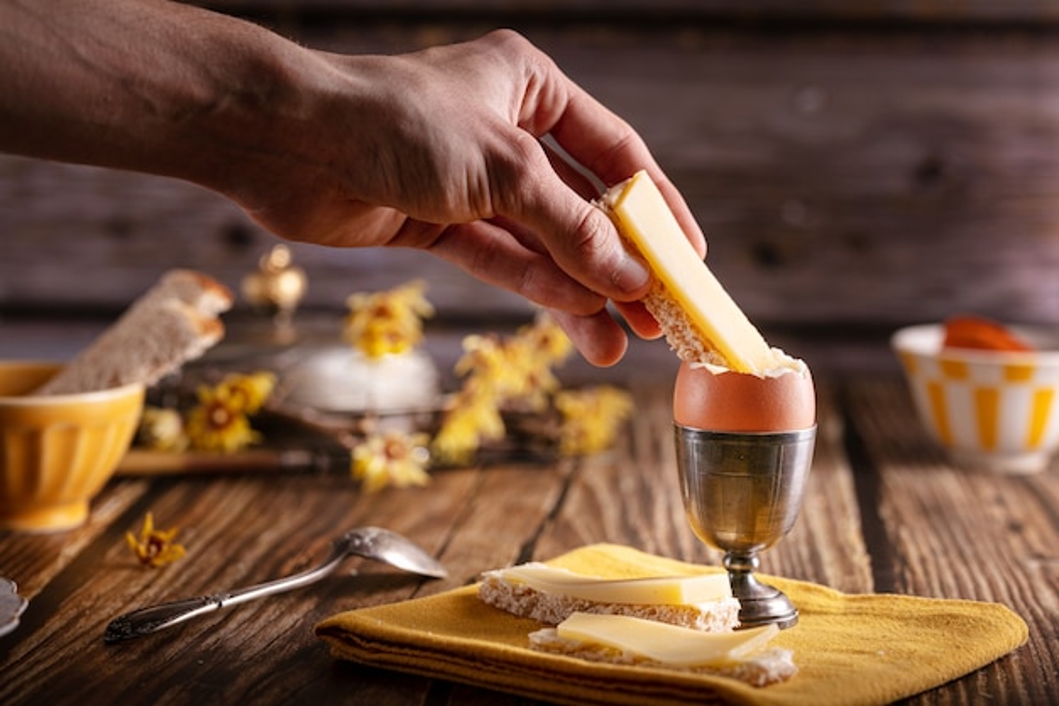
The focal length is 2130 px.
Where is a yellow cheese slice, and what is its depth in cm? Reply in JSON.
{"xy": [621, 586], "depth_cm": 64.2}
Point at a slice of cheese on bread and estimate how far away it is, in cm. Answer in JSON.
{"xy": [669, 647], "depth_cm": 60.7}
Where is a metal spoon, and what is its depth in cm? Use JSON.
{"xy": [340, 551], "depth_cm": 73.7}
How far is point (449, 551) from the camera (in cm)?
77.2
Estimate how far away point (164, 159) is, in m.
0.634
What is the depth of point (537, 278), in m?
0.723
